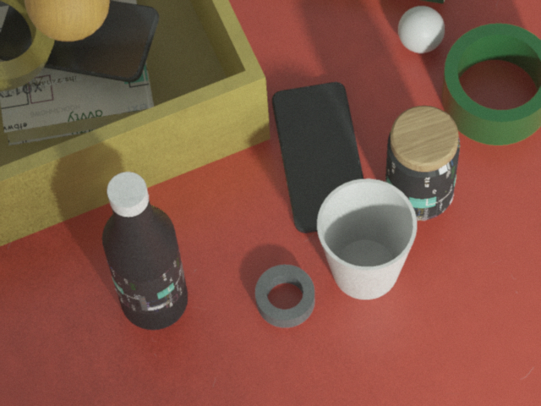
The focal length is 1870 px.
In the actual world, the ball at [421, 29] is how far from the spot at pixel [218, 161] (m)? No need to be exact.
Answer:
0.2
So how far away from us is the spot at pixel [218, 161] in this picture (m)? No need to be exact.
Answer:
1.7
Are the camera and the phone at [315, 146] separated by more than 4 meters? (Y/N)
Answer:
N
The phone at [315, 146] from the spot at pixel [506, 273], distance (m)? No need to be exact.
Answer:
0.2
